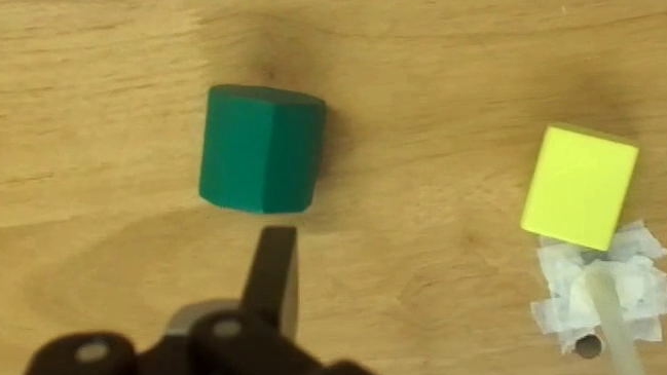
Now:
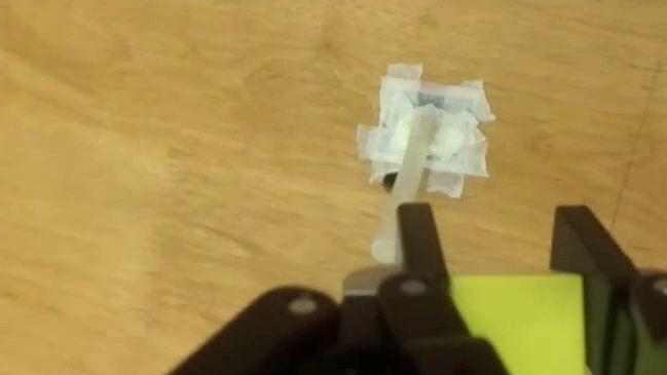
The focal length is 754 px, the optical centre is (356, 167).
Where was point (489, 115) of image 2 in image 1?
[661, 250]
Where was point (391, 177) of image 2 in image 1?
[584, 342]
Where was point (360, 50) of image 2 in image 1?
[504, 231]
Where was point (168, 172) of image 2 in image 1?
out of view
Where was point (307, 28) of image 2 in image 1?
[443, 227]
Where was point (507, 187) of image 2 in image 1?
out of view
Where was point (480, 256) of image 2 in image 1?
out of view
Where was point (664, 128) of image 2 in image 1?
out of view
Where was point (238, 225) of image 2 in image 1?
out of view
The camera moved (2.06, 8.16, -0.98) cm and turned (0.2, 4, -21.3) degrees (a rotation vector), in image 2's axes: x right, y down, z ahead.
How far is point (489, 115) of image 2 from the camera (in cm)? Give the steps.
Same point in image 1: (661, 250)
Lens distortion: small
Corrected for the turn = (661, 250) rotated by (-0.2, -4, 21.3) degrees = (553, 344)
Parallax in y = 344 - 115 = 229 px
Pixels from centre = 344 - 167 = 177 px
Depth = (focal length * move down - pixels from centre * move ahead) / parallax = (754 * 8.16 - 177 * (-0.98)) / 229 = (6152.64 - (-173.46)) / 229 = 6326.1 / 229 = 27.6 cm
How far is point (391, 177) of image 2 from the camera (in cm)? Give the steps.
Same point in image 1: (584, 342)
Lens distortion: small
Corrected for the turn = (584, 342) rotated by (-0.2, -4, 21.3) degrees = (451, 402)
Parallax in y = 402 - 177 = 225 px
Pixels from centre = 402 - 167 = 235 px
Depth = (focal length * move down - pixels from centre * move ahead) / parallax = (754 * 8.16 - 235 * (-0.98)) / 225 = (6152.64 - (-230.3)) / 225 = 6382.94 / 225 = 28.4 cm
